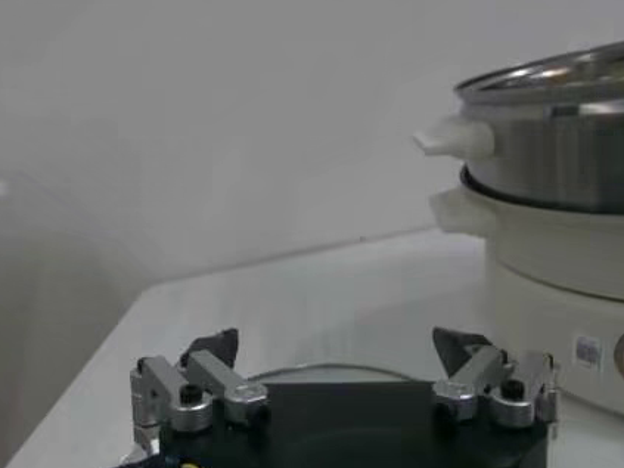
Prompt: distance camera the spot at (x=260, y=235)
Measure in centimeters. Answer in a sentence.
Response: In this image, the depth of the spot at (x=260, y=235) is roughly 71.6 centimeters.

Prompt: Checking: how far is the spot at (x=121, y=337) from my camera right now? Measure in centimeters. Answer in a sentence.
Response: The camera sees the spot at (x=121, y=337) at a depth of 57.7 centimeters.

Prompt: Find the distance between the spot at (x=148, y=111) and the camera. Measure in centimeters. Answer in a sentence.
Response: The distance between the lens and the spot at (x=148, y=111) is 65.4 centimeters.

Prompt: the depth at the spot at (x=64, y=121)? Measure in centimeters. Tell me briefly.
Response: The spot at (x=64, y=121) sits 65.4 centimeters from the camera.

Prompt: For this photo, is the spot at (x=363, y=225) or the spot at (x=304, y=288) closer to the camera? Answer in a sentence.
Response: Of the spot at (x=363, y=225) and the spot at (x=304, y=288), the one in front from the camera's view is the spot at (x=304, y=288).

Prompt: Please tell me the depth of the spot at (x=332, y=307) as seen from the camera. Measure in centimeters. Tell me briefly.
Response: The spot at (x=332, y=307) is at a depth of 54.0 centimeters.

